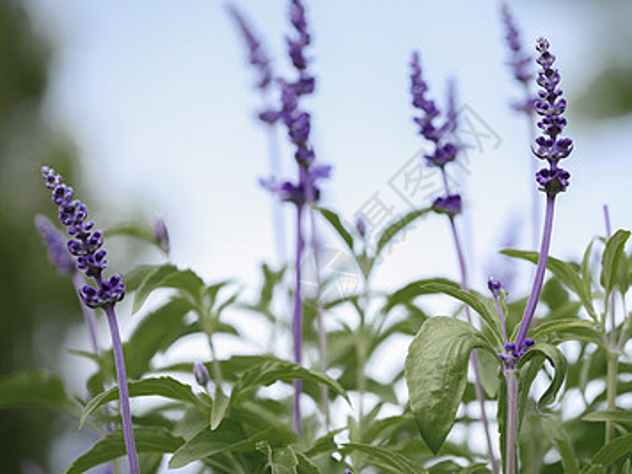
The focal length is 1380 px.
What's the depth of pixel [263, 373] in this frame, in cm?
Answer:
63.6
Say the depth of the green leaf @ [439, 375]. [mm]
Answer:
564
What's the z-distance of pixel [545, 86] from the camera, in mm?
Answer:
573
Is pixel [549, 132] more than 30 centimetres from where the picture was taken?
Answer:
yes
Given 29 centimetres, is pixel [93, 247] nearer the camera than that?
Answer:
no
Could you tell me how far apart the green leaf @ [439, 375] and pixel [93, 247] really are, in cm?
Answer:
15.5
